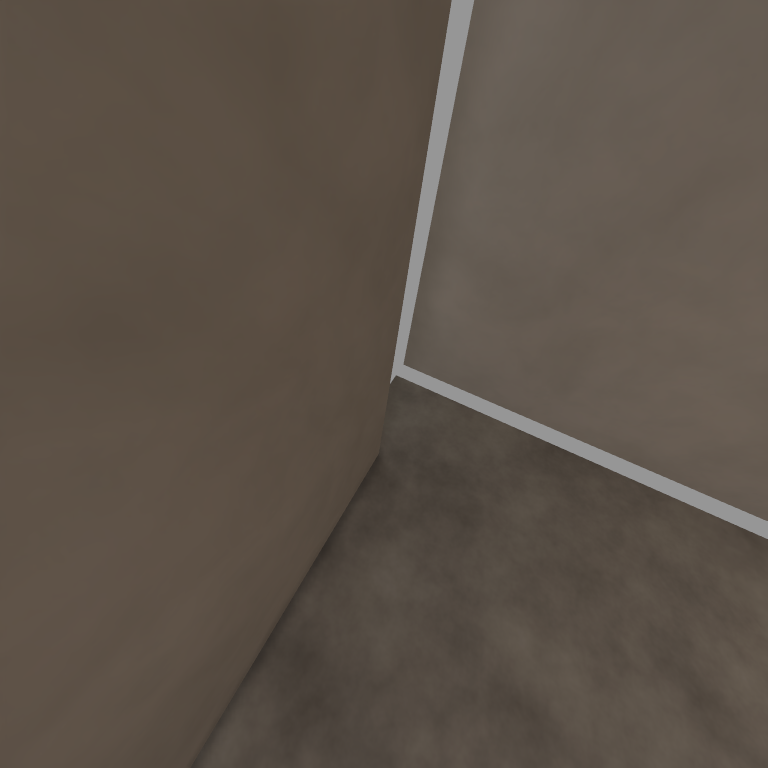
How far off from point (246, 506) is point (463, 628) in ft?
2.697

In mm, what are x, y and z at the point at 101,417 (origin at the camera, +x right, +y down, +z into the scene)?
(-191, 23, 226)

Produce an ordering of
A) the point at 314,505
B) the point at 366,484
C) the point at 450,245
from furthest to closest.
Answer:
the point at 366,484 > the point at 450,245 > the point at 314,505

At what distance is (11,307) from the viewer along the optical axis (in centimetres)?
16.3

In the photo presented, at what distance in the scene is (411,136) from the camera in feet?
1.524

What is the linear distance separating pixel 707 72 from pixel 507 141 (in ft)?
1.237

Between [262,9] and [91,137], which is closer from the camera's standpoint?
[91,137]

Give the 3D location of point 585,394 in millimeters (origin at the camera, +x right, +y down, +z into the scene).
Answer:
(752, 39, 1250)

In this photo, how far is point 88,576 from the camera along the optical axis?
27.1 centimetres

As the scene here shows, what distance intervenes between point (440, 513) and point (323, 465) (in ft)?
2.005

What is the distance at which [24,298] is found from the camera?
16.6cm

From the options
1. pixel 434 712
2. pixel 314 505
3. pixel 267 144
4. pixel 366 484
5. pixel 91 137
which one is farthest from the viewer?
pixel 366 484

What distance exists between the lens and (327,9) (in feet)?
0.840

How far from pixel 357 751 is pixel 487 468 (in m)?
0.865

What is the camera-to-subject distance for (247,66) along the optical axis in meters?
0.218

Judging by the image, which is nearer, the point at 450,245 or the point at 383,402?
the point at 383,402

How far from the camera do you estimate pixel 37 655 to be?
0.846 ft

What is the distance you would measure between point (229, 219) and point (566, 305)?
108.1 centimetres

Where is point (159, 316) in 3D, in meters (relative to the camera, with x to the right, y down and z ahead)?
(-0.157, -0.047, 0.234)

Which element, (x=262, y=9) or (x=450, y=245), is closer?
(x=262, y=9)

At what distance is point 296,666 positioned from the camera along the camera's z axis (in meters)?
0.865

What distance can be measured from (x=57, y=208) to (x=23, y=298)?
47 millimetres

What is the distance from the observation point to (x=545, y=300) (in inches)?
42.85
